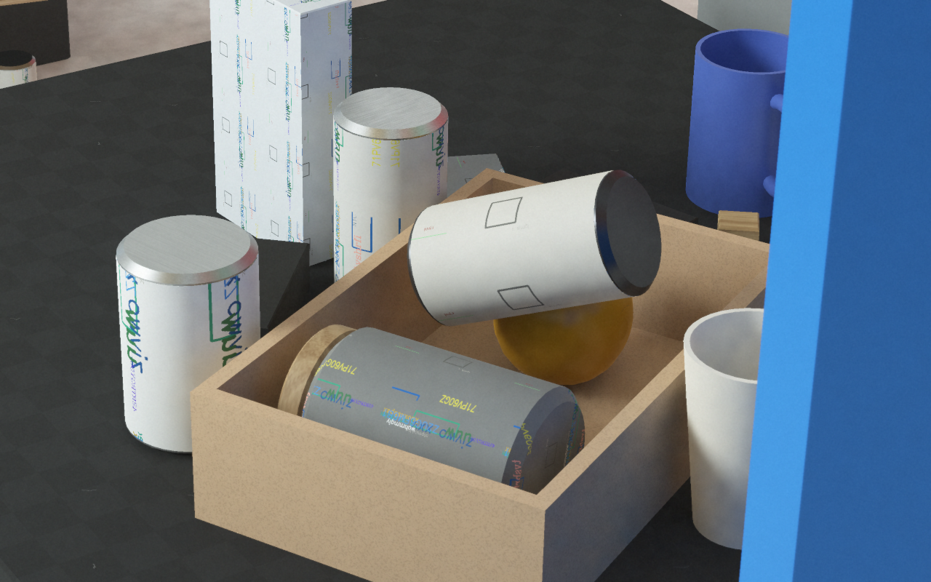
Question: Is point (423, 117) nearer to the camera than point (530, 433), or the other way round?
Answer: Point (530, 433).

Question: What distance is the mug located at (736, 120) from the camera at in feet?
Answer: ~5.0 ft.

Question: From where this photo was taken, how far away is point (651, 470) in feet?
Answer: ~4.0 ft.

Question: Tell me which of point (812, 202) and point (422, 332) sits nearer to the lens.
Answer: Point (812, 202).

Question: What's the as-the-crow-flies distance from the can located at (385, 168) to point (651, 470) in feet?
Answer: ~0.8 ft.

